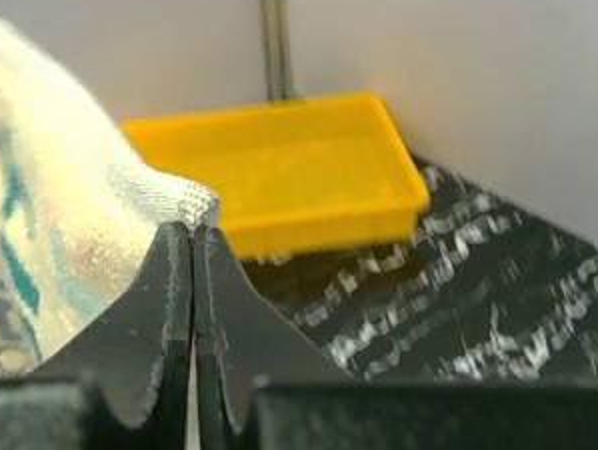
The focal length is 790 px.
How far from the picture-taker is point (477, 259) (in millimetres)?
902

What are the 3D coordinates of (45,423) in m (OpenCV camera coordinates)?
(-0.011, 0.008, 0.033)

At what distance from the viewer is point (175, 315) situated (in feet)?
0.329

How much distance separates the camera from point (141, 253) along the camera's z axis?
6.03 inches

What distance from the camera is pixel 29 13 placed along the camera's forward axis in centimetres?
87.2

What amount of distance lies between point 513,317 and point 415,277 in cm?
10.8

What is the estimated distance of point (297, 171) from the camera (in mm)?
1041

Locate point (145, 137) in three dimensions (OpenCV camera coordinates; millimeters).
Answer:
(-207, -118, 1032)

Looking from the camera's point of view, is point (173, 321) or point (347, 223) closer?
point (173, 321)

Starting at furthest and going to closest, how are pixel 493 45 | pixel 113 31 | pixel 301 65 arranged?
pixel 301 65, pixel 113 31, pixel 493 45

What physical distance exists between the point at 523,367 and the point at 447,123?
33.5 centimetres

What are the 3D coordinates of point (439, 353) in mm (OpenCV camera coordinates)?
(133, 122, 800)

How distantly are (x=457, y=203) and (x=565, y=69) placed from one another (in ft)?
0.712

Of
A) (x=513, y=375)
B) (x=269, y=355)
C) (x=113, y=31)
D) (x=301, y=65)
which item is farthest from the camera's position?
(x=301, y=65)

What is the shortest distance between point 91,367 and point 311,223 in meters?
0.800

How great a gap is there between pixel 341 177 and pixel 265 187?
0.099m

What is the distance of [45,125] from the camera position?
0.580 ft

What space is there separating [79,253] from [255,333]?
0.084 metres

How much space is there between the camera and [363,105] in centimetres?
105.6

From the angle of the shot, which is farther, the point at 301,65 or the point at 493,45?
the point at 301,65

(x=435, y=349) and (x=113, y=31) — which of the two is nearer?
(x=435, y=349)

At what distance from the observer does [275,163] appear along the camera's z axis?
1.055 metres

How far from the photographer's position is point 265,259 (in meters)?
0.913
